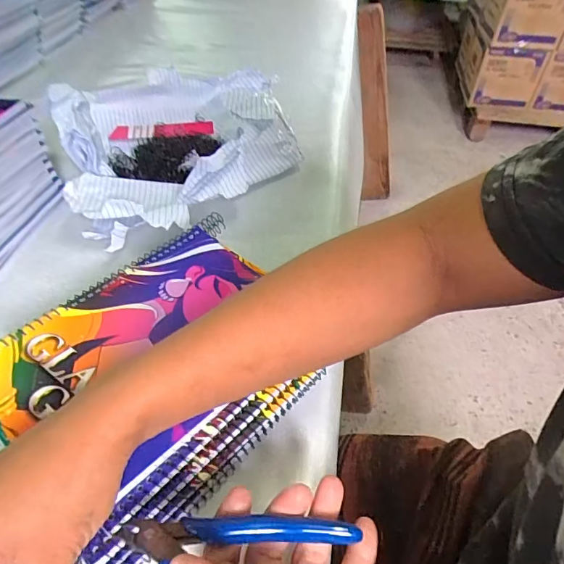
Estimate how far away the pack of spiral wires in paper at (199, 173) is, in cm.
52.4
